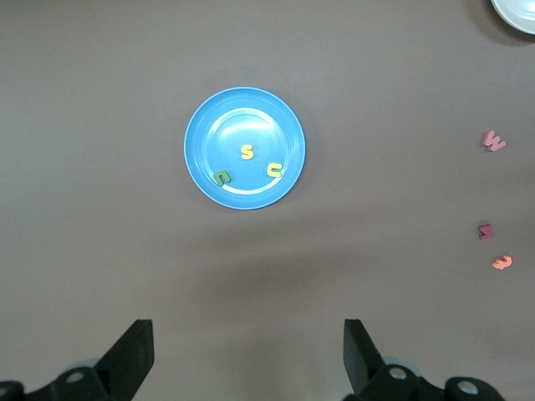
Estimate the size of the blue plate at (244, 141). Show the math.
Physical span ≈ 19.7 cm
Opposite edges: (244, 87), (244, 209)
Apparent span = 209 − 87 = 122 px
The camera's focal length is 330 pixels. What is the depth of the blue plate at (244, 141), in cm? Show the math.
Distance from the camera = focal length × physical span ÷ apparent span = 330 × 19.7 ÷ 122 = 53.3 cm
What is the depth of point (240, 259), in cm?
57.9
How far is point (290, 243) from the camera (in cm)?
57.4
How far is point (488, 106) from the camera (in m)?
0.54
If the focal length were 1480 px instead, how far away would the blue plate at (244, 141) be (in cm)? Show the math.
Distance from the camera = focal length × physical span ÷ apparent span = 1480 × 19.7 ÷ 122 = 239.0 cm
